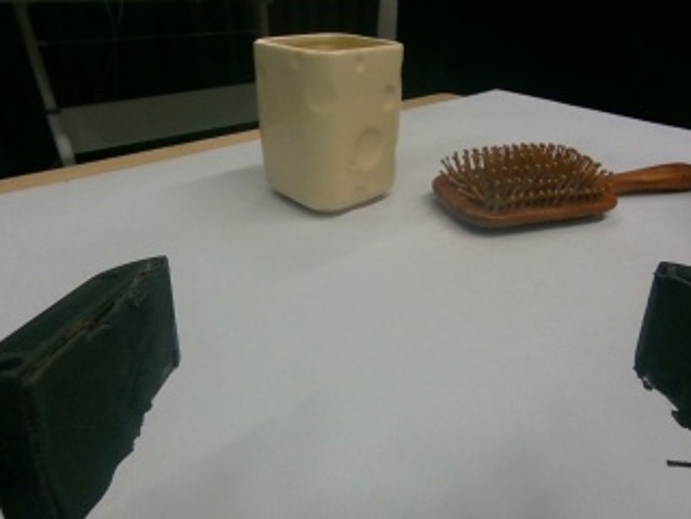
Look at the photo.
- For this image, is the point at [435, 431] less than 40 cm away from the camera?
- yes
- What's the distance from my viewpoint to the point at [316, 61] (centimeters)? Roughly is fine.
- 28 cm
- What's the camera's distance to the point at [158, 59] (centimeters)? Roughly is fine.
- 163 cm
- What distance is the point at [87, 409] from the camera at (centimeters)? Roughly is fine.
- 7 cm
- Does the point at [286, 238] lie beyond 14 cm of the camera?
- yes
